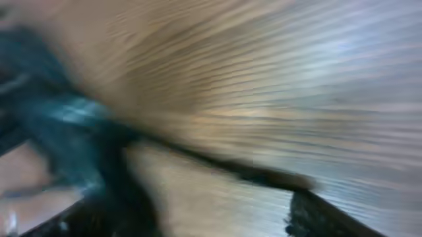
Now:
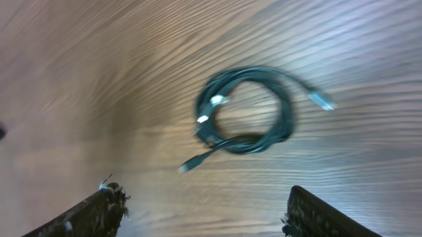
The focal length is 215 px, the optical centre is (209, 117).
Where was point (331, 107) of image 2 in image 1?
out of view
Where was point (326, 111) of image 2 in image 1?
out of view
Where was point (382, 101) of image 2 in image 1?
out of view
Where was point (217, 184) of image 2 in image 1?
[240, 197]
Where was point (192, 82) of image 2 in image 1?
[232, 62]
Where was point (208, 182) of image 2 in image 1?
[228, 192]
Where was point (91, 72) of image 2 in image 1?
[99, 31]
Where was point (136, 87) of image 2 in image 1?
[154, 58]
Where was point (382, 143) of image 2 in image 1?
out of view
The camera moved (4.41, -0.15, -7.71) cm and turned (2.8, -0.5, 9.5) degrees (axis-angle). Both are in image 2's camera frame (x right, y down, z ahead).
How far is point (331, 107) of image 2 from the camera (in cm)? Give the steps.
Match in image 1: out of view, so can't triangulate
Depth ≈ 23.6 cm
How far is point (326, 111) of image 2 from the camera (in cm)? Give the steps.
Match in image 1: out of view, so can't triangulate
Depth ≈ 24.0 cm
